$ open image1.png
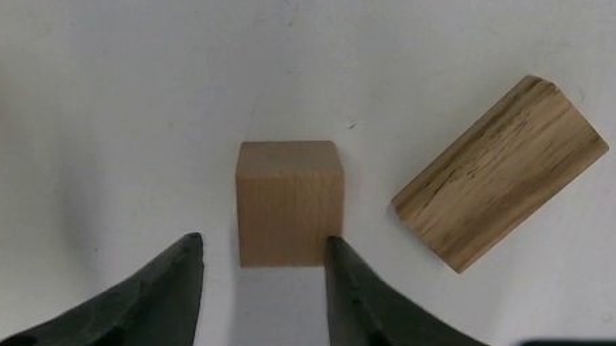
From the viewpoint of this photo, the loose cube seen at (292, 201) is 15 cm away.
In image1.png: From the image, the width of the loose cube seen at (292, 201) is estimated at 3 cm.
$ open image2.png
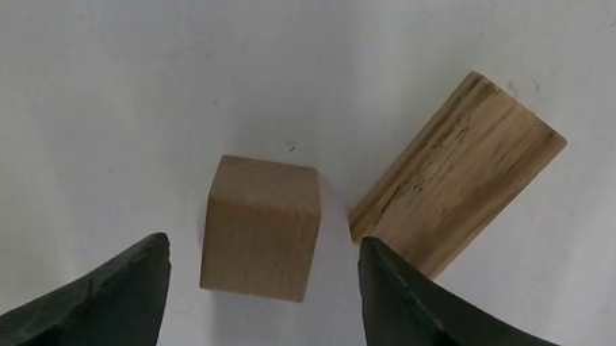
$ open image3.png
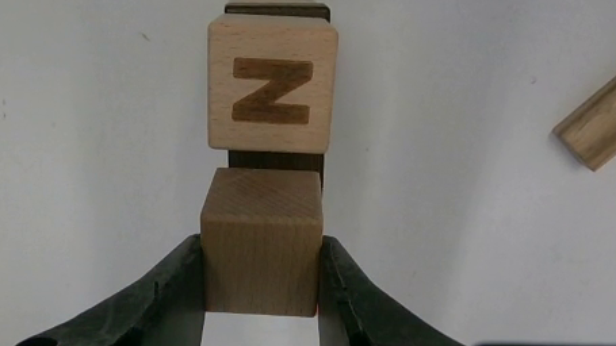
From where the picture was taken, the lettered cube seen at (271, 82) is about 12 cm away.
